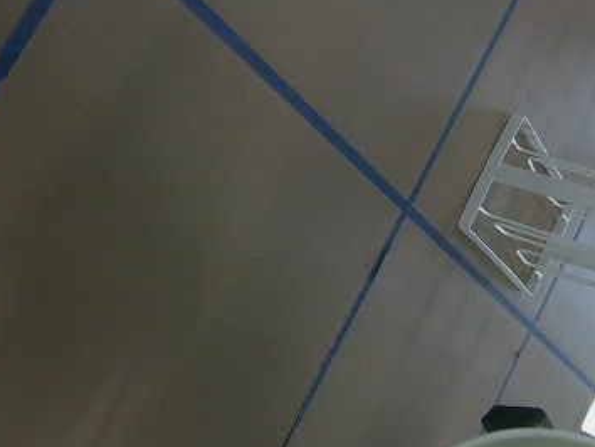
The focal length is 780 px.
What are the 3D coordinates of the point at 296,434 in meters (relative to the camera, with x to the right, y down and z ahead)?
(-0.001, 0.183, 0.684)

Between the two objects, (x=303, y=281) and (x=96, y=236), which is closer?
(x=96, y=236)

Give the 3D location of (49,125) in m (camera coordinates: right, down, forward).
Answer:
(-0.132, -0.052, 0.415)

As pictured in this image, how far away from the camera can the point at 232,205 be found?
537 millimetres

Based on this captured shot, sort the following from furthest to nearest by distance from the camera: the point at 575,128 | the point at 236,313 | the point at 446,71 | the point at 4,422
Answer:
the point at 575,128, the point at 446,71, the point at 236,313, the point at 4,422

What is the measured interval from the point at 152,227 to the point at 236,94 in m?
0.10

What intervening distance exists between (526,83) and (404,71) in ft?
0.72

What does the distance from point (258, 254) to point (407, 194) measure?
0.18 meters

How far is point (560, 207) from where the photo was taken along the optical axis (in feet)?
3.15

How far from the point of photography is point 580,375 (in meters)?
1.23

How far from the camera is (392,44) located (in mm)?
611

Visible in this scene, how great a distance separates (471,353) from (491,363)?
65 millimetres

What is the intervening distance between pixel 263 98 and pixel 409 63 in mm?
165

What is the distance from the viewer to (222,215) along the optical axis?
0.53 m

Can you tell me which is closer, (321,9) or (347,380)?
(321,9)

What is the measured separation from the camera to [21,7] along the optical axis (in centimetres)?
38.3

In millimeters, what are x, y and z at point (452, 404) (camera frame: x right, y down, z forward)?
(179, 208, 906)

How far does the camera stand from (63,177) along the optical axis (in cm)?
43.1

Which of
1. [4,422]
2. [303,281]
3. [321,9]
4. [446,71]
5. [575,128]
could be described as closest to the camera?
[4,422]

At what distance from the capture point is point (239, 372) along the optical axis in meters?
0.60

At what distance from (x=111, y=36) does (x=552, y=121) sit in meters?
0.59

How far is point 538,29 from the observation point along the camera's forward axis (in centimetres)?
78.0

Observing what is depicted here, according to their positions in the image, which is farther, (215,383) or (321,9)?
(215,383)
